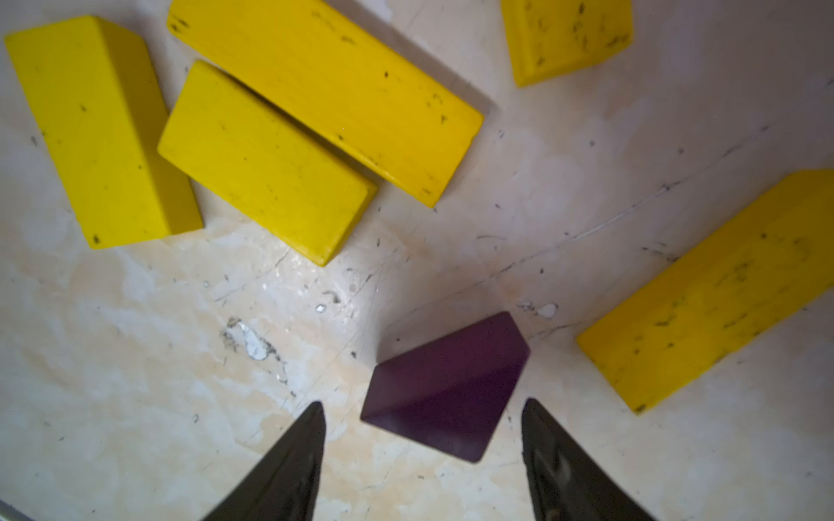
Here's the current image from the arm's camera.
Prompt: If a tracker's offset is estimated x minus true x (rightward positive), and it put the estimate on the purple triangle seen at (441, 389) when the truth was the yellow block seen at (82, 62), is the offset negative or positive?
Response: positive

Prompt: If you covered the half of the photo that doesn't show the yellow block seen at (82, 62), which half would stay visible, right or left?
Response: left

